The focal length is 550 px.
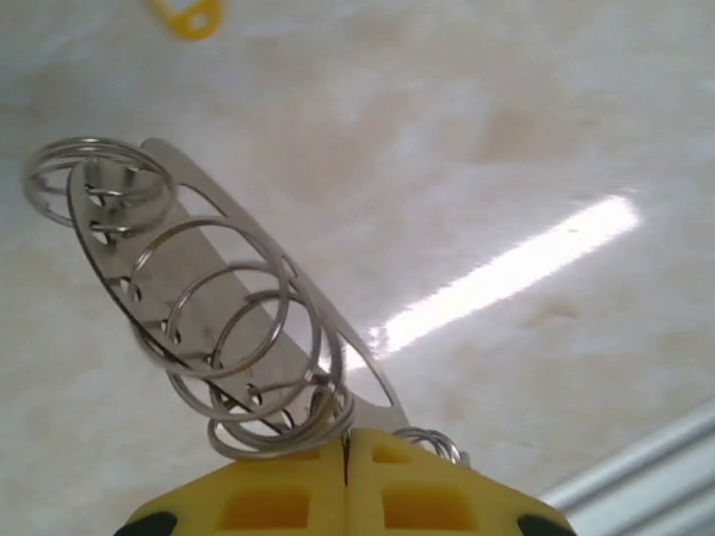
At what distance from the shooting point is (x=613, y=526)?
279mm

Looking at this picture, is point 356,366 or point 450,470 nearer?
point 450,470

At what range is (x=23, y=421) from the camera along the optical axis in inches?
8.82

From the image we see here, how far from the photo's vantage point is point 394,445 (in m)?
0.08

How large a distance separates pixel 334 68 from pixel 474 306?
0.12m

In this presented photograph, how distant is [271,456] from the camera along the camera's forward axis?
80 mm

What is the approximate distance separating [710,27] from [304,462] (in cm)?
25.0

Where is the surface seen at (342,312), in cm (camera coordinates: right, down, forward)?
(-0.6, 1.9, 23.4)

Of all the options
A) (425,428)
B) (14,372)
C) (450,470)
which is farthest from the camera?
(425,428)

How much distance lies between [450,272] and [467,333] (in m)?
0.03

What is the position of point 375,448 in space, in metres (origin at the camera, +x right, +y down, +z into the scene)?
(0.003, 0.027, 0.084)

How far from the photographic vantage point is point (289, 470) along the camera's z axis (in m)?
0.08

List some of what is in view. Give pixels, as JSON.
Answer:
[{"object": "keyring", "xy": [255, 249]}]

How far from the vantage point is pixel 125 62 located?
19.9 centimetres

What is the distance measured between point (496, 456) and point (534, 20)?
0.19m

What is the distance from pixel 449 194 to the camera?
0.23m

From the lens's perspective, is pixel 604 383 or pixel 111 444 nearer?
pixel 111 444

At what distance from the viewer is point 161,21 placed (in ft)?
0.65
